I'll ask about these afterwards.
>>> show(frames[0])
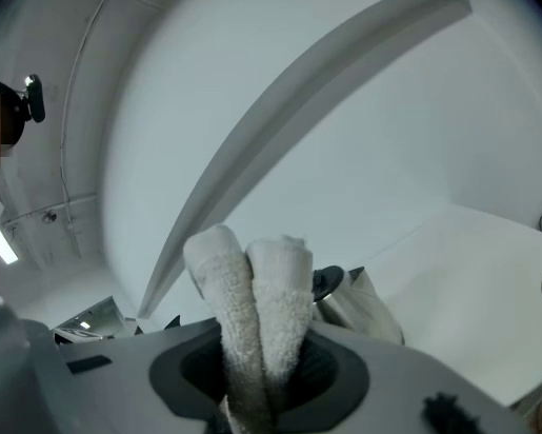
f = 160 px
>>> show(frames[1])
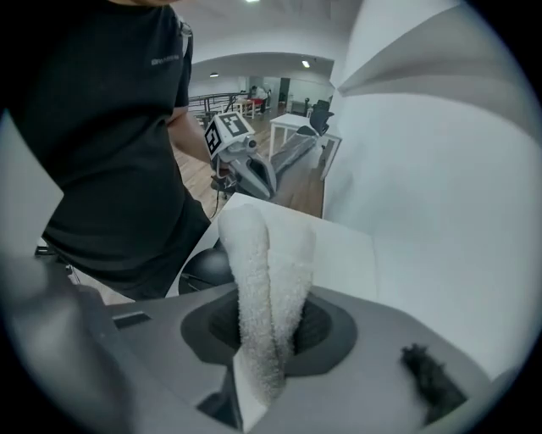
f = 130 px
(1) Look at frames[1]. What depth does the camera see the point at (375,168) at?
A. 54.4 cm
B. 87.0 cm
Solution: A.
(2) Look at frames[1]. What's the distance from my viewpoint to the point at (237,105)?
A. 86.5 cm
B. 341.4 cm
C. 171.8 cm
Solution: B.
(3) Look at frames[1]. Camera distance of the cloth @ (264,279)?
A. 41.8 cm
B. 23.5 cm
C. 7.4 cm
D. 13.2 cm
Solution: C.
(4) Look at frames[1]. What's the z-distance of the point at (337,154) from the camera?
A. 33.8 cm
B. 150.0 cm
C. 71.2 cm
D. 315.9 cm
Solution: B.
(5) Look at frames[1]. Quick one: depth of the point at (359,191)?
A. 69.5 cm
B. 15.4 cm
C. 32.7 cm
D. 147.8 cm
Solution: A.
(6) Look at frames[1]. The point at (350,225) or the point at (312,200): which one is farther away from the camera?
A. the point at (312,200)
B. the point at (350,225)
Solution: A.
